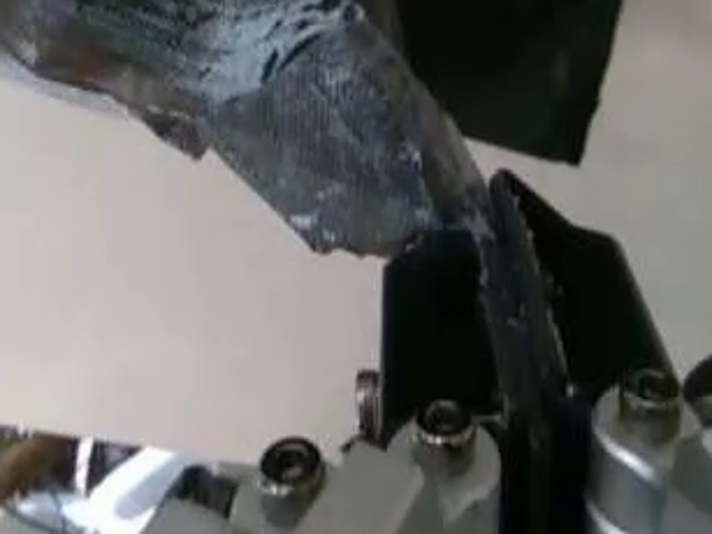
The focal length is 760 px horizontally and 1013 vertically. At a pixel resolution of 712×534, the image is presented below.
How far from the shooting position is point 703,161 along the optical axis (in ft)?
1.60

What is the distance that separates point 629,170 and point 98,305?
0.40 metres

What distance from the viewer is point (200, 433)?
26.82 inches

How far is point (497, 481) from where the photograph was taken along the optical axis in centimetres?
8.8

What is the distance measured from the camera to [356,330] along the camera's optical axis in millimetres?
597

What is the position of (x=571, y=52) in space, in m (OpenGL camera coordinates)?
(0.110, 0.082, -0.374)

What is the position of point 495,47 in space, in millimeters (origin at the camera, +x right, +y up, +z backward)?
(70, 82, -368)

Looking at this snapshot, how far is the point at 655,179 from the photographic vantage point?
0.50 m

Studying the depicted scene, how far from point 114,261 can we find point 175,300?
0.164 feet

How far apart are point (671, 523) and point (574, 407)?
0.055ft

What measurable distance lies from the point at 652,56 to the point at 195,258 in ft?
1.08

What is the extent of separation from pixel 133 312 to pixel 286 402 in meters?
0.14

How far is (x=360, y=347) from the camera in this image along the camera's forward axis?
1.984ft

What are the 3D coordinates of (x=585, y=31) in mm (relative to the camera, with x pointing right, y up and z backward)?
(116, 89, -370)

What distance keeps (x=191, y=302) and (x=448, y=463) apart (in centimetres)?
51.2

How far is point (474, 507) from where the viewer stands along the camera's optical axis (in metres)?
0.09

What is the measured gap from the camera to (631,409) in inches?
3.53

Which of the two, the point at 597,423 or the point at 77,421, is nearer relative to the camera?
the point at 597,423

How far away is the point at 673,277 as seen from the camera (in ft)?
1.81
